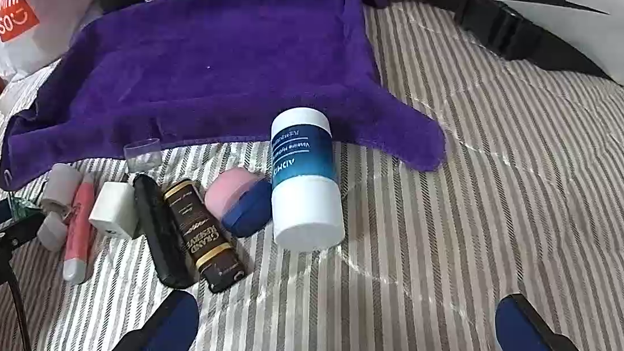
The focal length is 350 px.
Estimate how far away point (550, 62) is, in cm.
26.9
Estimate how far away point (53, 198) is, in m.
0.186
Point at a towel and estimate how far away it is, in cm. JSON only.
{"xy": [203, 65], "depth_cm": 27.9}
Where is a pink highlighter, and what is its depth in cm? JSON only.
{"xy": [79, 229], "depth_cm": 18.6}
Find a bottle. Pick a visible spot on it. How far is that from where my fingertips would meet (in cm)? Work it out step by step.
Where the fingertips would meet: at (350, 290), depth ≈ 12.9 cm
Bottle: at (307, 211), depth ≈ 16.4 cm
Ahead = object depth - fingertip depth = 16.4 - 12.9 = 3.5 cm
Right of the fingertips ≈ -2.0 cm
Down from the fingertips ≈ -2.8 cm
Total distance = √(ahead² + right² + down²) = √(3.5² + (-2.0)² + (-2.8)²) = 4.9 cm
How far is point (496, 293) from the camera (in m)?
0.167
